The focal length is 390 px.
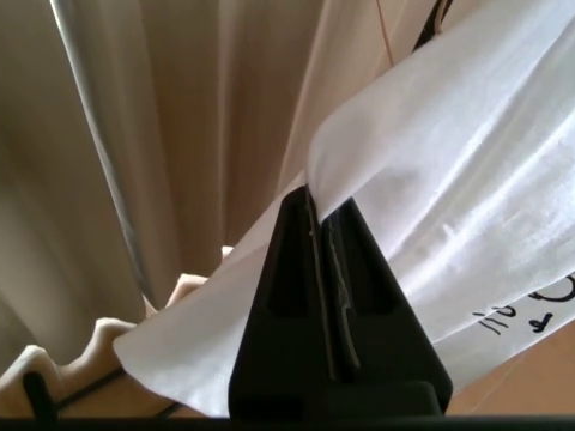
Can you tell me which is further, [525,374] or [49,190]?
[525,374]

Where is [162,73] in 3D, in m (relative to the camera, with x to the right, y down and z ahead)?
(-0.188, -0.213, 0.583)

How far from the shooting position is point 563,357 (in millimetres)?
1312

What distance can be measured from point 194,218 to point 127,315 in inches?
14.88

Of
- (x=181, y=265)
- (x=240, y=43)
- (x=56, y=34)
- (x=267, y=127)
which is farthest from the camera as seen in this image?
(x=181, y=265)

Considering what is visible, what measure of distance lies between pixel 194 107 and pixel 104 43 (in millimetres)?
195

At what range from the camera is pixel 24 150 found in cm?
53.7

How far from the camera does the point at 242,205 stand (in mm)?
1029

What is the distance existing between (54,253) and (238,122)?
0.432m

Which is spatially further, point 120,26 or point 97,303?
point 97,303

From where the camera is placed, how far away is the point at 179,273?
1.136 m

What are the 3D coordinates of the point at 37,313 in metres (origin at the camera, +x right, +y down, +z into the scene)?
(-0.526, 0.206, 0.811)

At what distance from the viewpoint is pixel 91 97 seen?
507mm

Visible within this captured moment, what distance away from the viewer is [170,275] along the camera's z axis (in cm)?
107.6

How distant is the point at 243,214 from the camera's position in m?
1.070

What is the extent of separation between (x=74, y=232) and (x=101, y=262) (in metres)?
0.131

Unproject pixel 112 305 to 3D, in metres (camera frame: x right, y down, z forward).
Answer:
(-0.462, 0.238, 1.018)

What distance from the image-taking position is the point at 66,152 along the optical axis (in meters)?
0.564

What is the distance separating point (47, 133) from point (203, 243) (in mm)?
557

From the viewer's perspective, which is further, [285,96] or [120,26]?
[285,96]

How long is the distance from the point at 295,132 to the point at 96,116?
0.447 m

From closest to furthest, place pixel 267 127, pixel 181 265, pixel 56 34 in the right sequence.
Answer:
pixel 56 34 < pixel 267 127 < pixel 181 265

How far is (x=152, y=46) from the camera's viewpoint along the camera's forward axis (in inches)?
21.53
